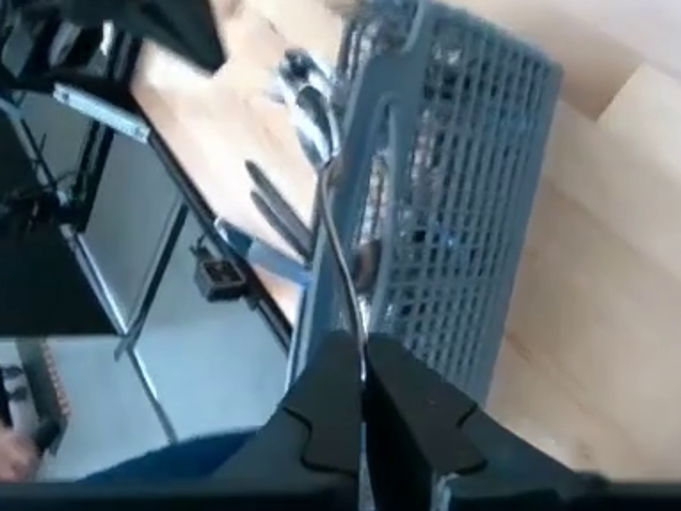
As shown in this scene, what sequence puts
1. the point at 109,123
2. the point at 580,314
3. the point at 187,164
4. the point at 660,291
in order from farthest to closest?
the point at 109,123
the point at 187,164
the point at 580,314
the point at 660,291

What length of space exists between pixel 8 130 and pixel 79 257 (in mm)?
1205

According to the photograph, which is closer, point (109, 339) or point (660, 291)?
point (660, 291)

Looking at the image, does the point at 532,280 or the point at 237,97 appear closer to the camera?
the point at 532,280

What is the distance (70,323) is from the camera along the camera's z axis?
2684 mm

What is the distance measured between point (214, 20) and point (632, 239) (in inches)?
11.21

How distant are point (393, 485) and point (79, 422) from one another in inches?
150.46

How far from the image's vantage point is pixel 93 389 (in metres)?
3.233

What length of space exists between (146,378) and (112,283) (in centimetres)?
58.3

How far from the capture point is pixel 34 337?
2540mm

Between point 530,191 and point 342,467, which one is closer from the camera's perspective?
point 342,467

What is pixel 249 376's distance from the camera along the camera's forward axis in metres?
2.120

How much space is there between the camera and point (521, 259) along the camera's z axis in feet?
1.411

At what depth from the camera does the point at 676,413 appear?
0.359 meters

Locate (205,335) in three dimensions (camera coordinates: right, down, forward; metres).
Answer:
(-0.556, 0.328, 2.344)

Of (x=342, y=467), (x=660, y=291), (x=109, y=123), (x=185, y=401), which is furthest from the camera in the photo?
(x=185, y=401)

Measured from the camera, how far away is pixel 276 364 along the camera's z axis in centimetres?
199.9

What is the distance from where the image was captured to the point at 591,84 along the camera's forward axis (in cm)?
39.2

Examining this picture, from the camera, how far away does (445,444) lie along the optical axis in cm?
6.6

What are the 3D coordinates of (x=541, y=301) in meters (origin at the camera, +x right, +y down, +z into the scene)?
(0.142, 0.033, 0.420)

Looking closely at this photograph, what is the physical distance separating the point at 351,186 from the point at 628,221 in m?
0.203

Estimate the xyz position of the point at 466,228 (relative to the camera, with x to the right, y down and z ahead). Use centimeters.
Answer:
(7.7, -1.6, 36.0)

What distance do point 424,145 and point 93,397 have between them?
338.9 cm
